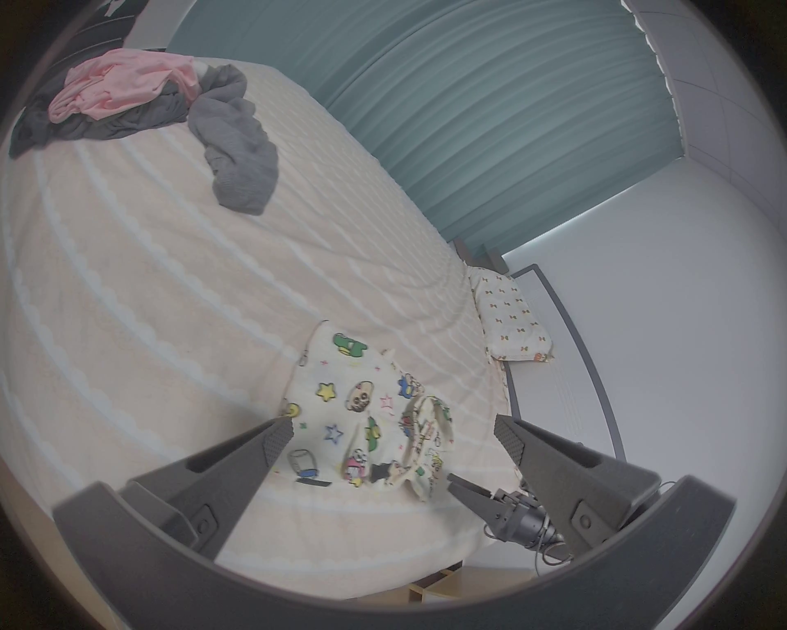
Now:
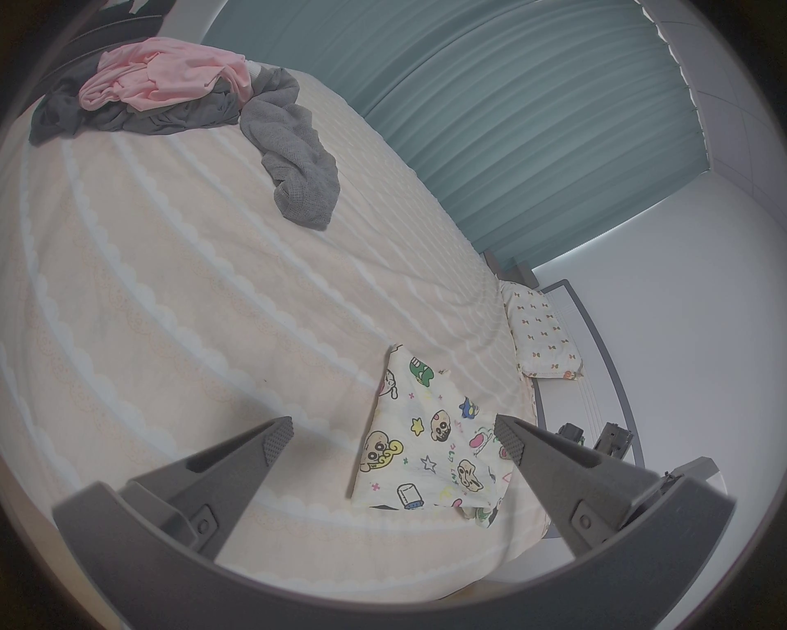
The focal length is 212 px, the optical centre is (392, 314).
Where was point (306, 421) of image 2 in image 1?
[225, 391]
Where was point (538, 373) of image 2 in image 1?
[508, 355]
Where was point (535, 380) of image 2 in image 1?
[506, 364]
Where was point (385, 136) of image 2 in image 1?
[349, 125]
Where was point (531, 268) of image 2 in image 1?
[500, 254]
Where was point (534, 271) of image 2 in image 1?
[504, 257]
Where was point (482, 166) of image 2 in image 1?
[448, 153]
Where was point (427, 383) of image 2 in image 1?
[356, 357]
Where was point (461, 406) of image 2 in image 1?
[400, 382]
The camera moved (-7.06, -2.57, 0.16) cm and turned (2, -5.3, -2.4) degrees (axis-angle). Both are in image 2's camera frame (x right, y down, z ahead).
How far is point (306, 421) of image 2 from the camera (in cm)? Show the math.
In image 1: (225, 391)
Lens distortion: too large to triangulate
Estimated depth: about 18.0 cm
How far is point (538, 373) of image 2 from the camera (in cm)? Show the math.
In image 1: (508, 355)
Lens distortion: too large to triangulate
Estimated depth: about 88.6 cm
